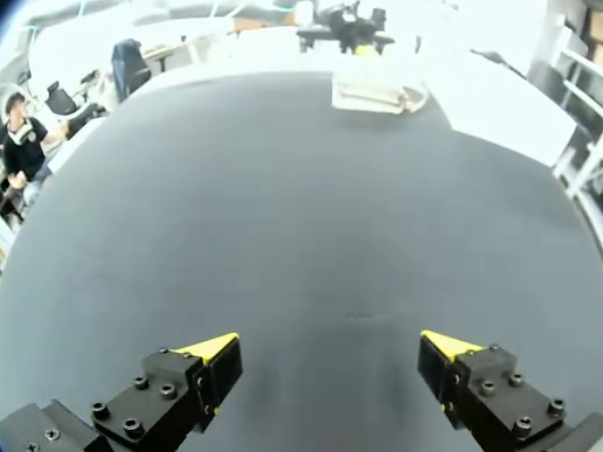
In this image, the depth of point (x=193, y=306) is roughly 8.1 inches.
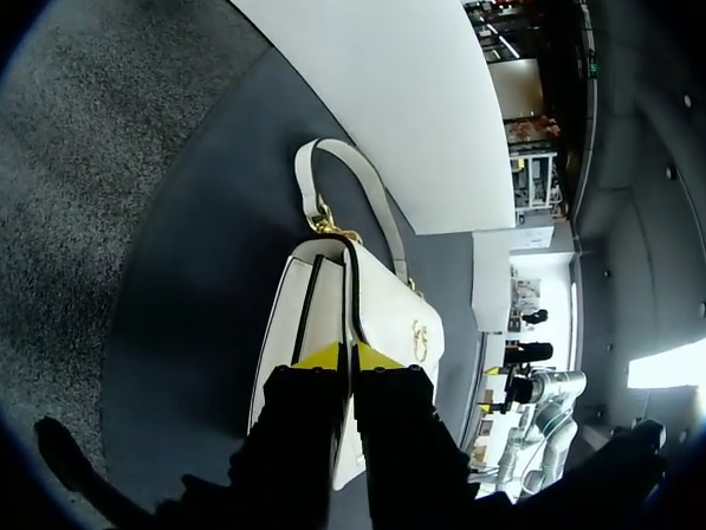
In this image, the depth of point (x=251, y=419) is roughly 5.0 inches.
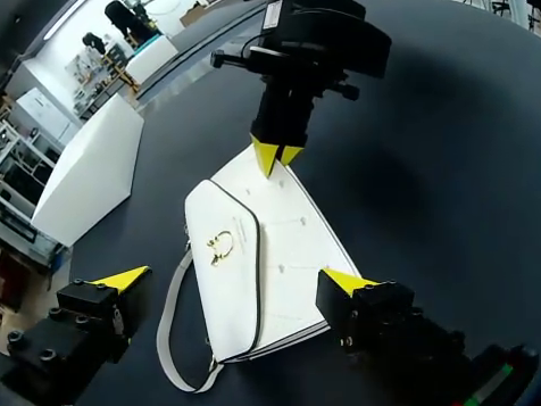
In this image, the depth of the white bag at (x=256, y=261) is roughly 7.6 inches.
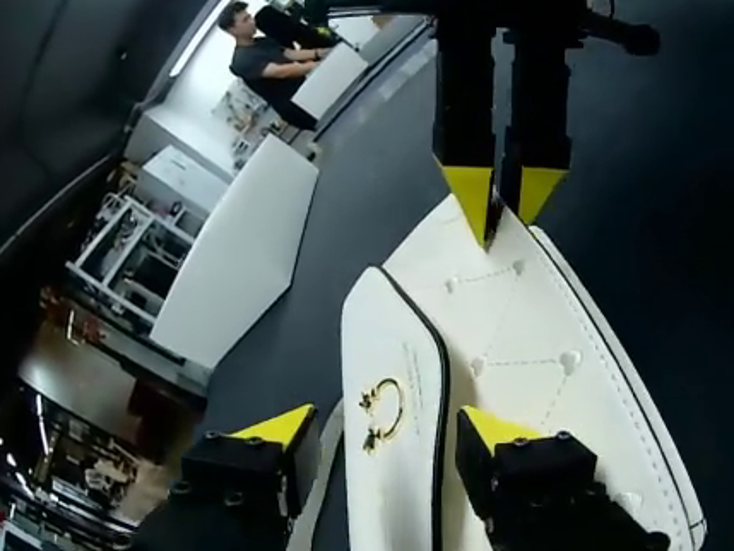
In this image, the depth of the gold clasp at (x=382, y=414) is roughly 6.1 inches.
